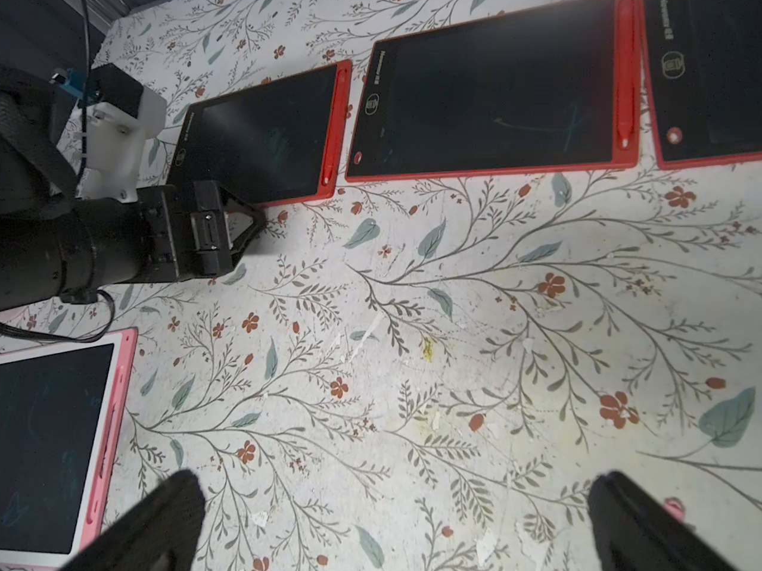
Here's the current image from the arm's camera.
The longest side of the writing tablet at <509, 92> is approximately 22.0 centimetres.
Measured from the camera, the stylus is 29.0 centimetres away.
